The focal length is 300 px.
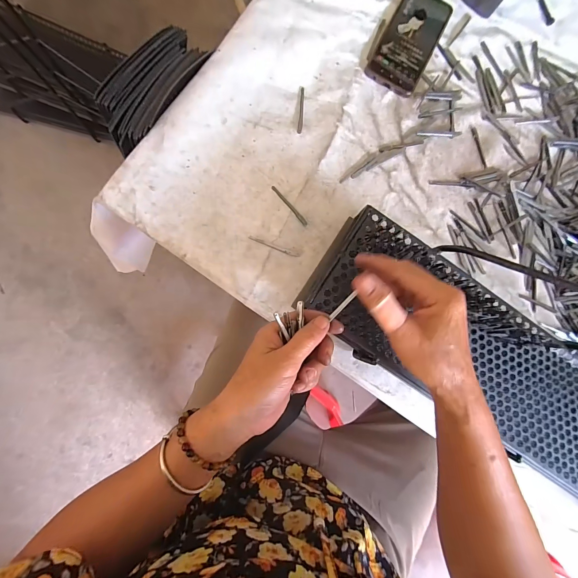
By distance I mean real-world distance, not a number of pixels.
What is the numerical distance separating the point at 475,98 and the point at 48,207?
3.672ft

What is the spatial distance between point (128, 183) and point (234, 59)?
21.8cm

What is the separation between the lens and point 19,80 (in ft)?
2.740

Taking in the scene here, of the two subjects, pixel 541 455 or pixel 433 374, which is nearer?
pixel 433 374

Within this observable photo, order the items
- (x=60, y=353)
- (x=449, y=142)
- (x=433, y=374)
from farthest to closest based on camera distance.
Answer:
(x=60, y=353) > (x=449, y=142) > (x=433, y=374)

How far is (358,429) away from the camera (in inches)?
19.14

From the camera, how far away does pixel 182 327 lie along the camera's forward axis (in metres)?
0.932

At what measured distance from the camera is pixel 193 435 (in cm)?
24.2

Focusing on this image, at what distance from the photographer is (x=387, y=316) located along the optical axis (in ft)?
0.777

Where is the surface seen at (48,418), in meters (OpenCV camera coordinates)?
(-0.692, 0.372, 0.856)

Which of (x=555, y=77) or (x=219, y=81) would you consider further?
(x=555, y=77)

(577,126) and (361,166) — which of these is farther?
(577,126)

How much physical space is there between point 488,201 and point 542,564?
0.412 m

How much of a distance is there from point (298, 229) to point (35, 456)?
1023mm

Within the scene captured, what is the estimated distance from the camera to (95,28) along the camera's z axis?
3.207 feet

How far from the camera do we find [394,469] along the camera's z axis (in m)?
0.430

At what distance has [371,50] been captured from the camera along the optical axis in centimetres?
42.7

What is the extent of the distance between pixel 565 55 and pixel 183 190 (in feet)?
2.117

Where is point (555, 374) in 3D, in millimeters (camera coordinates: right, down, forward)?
(325, 105, 363)

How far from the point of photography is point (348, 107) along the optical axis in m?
0.415

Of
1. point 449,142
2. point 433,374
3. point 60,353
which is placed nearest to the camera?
point 433,374

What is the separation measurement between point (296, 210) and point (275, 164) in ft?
0.225

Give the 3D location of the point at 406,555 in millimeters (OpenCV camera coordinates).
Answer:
(158, 361, 402)
